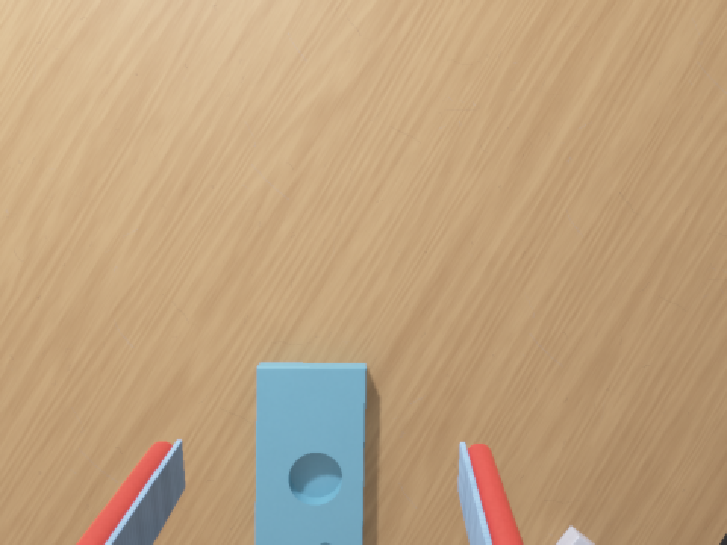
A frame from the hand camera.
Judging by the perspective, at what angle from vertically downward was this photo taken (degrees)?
3

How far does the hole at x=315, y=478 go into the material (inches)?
0.4

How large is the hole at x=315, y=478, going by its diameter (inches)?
1.2

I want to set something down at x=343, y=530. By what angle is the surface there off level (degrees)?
0

